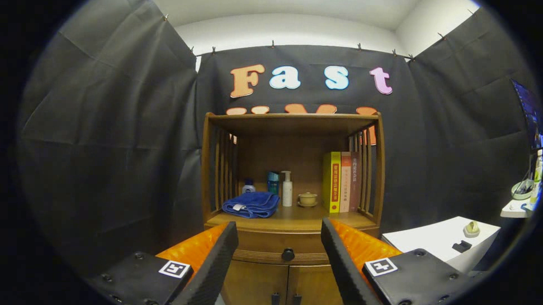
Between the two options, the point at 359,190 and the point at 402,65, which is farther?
the point at 402,65

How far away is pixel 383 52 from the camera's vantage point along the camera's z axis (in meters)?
1.409

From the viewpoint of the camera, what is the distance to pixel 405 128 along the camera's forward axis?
4.105 ft

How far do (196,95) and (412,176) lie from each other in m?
2.074

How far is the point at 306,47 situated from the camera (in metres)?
1.533

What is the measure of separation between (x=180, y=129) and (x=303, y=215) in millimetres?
1107

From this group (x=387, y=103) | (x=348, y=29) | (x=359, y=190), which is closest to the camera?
(x=359, y=190)

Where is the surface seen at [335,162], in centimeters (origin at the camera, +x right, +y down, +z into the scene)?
(26.4, 4.7, 72.7)

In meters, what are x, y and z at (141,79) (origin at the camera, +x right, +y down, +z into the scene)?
(-0.811, -0.513, 0.831)

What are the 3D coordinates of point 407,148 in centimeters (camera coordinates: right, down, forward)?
(113.3, -3.8, 122.2)

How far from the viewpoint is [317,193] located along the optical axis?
90.4cm

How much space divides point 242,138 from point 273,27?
6.159 feet

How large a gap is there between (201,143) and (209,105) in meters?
0.396

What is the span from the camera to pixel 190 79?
57.23 inches

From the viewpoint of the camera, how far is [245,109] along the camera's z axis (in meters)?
1.487

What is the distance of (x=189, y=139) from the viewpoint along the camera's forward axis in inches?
53.68

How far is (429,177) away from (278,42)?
7.087 feet

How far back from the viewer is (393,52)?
4.566 feet

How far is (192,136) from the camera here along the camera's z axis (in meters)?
1.404

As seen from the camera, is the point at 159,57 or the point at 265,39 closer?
the point at 159,57

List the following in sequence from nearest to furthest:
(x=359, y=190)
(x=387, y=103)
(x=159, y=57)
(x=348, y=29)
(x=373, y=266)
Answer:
(x=373, y=266), (x=359, y=190), (x=159, y=57), (x=387, y=103), (x=348, y=29)

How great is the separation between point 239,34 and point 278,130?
1888mm

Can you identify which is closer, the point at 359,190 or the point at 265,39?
the point at 359,190
